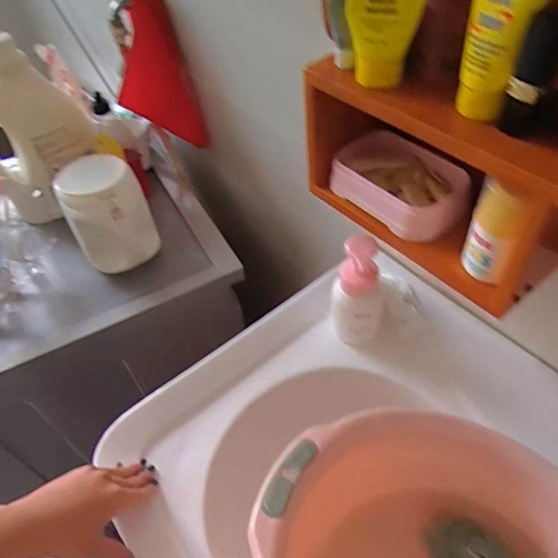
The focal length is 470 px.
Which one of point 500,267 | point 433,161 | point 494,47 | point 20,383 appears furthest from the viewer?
point 20,383

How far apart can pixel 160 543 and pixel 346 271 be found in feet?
1.171

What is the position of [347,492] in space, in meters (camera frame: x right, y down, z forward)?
(0.078, 0.243, 0.536)

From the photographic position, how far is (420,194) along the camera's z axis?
1.572 ft

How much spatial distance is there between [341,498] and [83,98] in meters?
0.838

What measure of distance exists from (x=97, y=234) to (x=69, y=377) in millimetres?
228

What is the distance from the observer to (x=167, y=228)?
943 mm

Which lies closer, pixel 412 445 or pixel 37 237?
pixel 412 445

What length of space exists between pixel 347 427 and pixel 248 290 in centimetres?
66.7

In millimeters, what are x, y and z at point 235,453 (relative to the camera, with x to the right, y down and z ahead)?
(-52, 207, 556)

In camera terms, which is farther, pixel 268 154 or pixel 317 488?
pixel 268 154

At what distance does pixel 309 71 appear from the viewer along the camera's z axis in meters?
0.426

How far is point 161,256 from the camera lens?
2.952 feet

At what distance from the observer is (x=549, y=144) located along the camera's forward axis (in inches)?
12.51

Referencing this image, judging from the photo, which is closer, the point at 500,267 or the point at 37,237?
the point at 500,267

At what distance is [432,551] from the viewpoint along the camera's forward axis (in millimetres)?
510

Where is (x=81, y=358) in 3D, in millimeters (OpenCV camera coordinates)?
(-306, 123, 730)

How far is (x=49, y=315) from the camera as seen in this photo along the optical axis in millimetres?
833

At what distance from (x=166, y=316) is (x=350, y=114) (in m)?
0.449

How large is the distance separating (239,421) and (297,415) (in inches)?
2.82

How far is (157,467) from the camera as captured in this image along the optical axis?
0.540 metres

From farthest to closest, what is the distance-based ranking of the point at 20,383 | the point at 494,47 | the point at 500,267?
the point at 20,383 > the point at 500,267 > the point at 494,47

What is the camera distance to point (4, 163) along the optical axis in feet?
3.408
